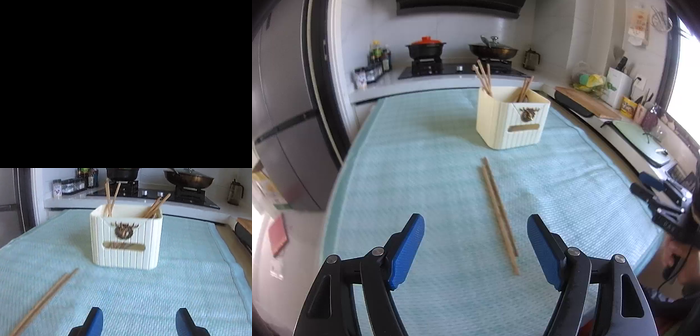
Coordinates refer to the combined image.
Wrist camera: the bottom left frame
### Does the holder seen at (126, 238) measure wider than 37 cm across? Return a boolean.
false

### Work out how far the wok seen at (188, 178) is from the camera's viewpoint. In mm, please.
approximately 874 mm

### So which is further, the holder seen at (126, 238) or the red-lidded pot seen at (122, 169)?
the red-lidded pot

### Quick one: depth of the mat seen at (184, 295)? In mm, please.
approximately 349 mm

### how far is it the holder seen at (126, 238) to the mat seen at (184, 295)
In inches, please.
approximately 6.8 in

